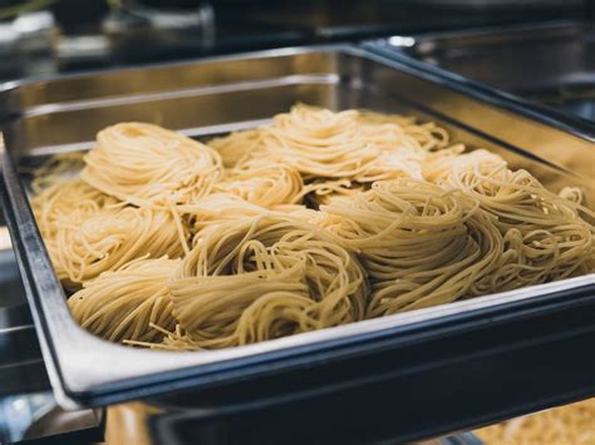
Quick one: depth of the cooked noodle at [266, 283]? -> Around 67.4 centimeters.
Say the depth of the noodle pile at [150, 164]. -> 90.4 centimeters from the camera.
Work out how far the surface at [568, 300] is from the camera's viewpoint. -> About 64.8 centimeters.
Between the noodle pile at [150, 164] and the cooked noodle at [266, 283], how far is it? -> ~26.1 centimeters
